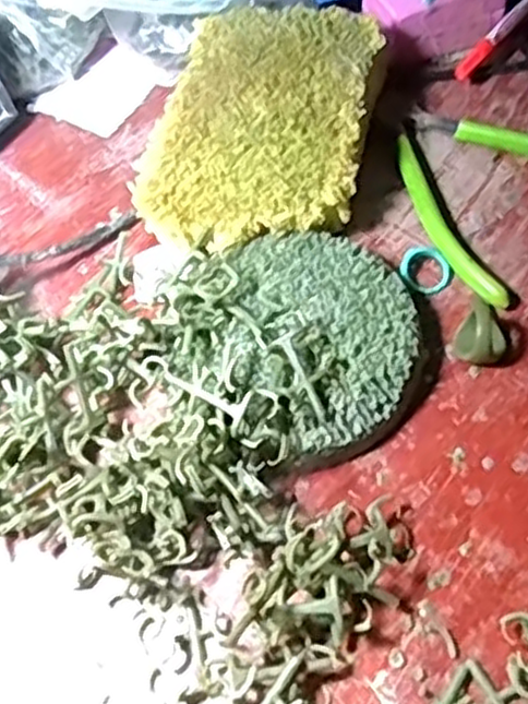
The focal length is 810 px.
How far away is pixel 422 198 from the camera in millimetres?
373

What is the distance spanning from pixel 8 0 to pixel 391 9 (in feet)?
0.667

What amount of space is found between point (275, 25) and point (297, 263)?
5.21 inches

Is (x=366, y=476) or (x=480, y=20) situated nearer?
(x=366, y=476)

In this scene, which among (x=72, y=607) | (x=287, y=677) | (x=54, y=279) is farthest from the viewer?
(x=54, y=279)

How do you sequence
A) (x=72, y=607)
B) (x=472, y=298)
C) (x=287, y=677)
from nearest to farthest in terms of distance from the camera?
1. (x=287, y=677)
2. (x=72, y=607)
3. (x=472, y=298)

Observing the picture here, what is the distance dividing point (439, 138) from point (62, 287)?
20.2cm

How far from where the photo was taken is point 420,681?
279 mm

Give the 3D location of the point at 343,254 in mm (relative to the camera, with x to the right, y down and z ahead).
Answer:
(34, -42, 348)

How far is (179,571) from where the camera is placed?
0.307 meters

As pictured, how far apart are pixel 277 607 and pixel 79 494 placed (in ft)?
0.273

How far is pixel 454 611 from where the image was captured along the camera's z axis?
28.9 centimetres

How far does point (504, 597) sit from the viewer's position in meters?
0.289

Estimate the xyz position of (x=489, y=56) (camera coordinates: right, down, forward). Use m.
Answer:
(0.122, -0.159, 0.419)

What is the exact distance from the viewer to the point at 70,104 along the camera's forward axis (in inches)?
17.70

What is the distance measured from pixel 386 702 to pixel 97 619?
106 mm

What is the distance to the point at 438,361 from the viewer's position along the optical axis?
341 mm

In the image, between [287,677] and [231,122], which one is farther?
[231,122]

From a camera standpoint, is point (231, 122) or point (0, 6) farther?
point (0, 6)

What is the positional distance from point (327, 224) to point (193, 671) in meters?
0.187

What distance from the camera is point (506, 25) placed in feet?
1.367

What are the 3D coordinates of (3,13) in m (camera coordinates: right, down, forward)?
(-0.139, -0.181, 0.425)

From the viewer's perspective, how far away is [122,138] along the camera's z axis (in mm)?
429
